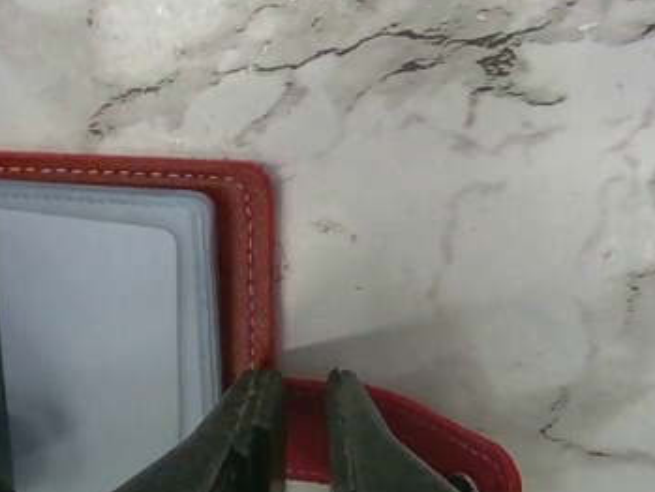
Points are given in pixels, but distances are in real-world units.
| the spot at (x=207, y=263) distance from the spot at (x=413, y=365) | 42 millimeters |
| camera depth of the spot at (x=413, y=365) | 148 millimeters |
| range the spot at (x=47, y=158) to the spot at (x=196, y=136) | 29 millimeters |
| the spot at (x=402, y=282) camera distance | 144 millimeters |
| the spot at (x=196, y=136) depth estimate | 144 millimeters |
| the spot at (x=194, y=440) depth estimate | 106 millimeters |
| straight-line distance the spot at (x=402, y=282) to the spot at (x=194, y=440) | 53 millimeters |
